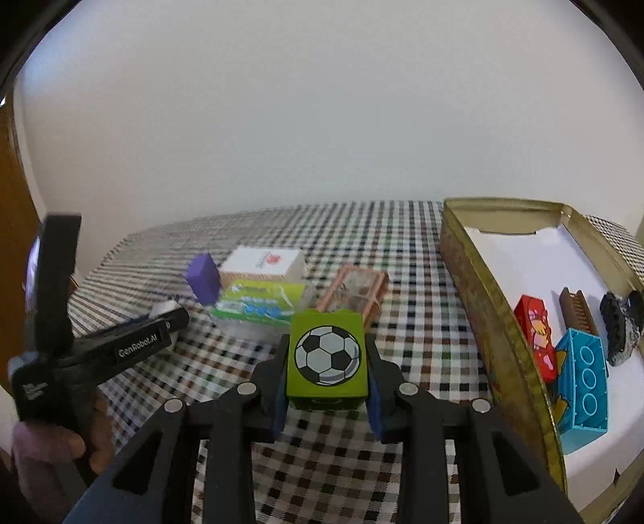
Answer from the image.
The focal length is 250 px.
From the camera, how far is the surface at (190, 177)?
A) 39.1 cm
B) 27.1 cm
A
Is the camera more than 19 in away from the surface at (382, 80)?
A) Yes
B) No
B
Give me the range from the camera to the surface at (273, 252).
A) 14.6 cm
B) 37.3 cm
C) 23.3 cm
C
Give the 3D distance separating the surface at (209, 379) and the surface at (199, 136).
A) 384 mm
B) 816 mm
A
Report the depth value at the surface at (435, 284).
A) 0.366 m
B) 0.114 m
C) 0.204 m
C
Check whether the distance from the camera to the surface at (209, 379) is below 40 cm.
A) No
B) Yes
B
